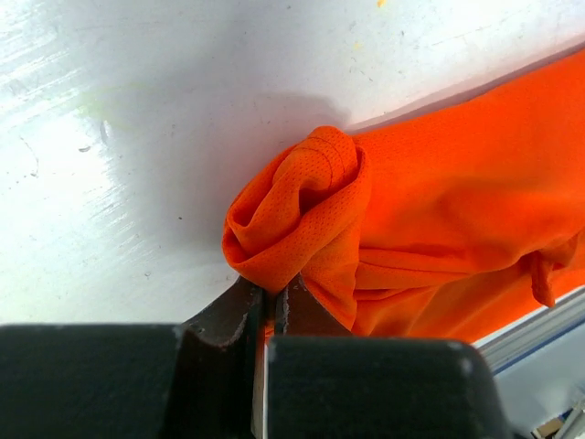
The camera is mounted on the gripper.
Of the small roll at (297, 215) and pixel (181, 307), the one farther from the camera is pixel (181, 307).
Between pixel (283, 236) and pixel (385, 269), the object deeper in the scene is pixel (385, 269).
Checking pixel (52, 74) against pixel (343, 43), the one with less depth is pixel (52, 74).
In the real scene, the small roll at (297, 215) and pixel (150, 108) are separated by 55 mm, point to point.
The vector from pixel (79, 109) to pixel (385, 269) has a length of 137 mm.
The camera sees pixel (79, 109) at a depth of 99 mm.
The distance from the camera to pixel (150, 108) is 105 mm.
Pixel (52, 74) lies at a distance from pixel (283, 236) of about 78 mm.
